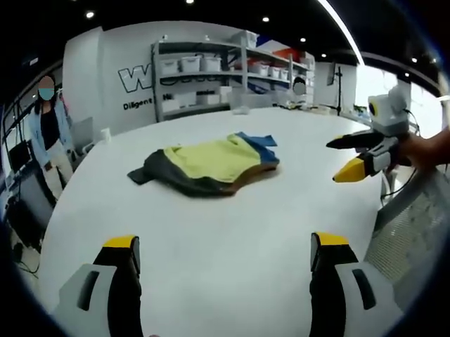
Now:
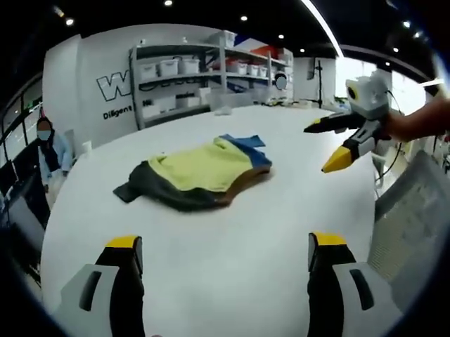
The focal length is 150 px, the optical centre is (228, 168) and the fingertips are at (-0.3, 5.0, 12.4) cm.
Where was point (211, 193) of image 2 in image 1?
[218, 183]
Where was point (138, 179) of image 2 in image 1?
[152, 165]
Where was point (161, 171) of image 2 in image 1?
[175, 160]
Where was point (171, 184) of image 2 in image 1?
[182, 172]
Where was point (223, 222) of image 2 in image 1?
[227, 209]
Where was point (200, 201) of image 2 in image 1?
[207, 189]
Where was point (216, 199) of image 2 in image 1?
[221, 187]
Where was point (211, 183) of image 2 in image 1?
[220, 174]
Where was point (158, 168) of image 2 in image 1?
[172, 156]
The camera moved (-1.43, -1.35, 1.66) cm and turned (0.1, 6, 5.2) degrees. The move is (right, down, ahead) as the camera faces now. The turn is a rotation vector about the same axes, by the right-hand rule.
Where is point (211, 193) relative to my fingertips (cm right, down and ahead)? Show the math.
Match in image 1: (218, 183)
Lens distortion: small
Without the rotation = (218, 183) rotated by (-0.1, -6, -5.2) degrees = (204, 185)
Parallax in y = 185 - 193 = -8 px, too small to triangulate
Depth ~ 26.8 cm
Right of the camera = (x - centre x) * depth / focal length = (211 - 228) * 26.8 / 150 = -3.0 cm
Down from the camera = (y - centre y) * depth / focal length = (193 - 168) * 26.8 / 150 = 4.5 cm
Offset = (right, down, depth) - fingertips = (-3.0, 4.5, 26.8) - (-0.3, 5.0, 12.4) = (-2.7, -0.5, 14.4) cm
Between the fingers? no
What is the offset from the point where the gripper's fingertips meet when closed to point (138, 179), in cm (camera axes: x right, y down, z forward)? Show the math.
Match in image 1: (152, 165)
Lens distortion: too large to triangulate
Depth ~ 28.5 cm
Right of the camera ~ -19.7 cm
Down from the camera ~ 2.5 cm
Offset = (right, down, depth) - fingertips = (-19.7, 2.5, 28.5) - (-0.3, 5.0, 12.4) = (-19.4, -2.5, 16.1) cm
Between the fingers? no
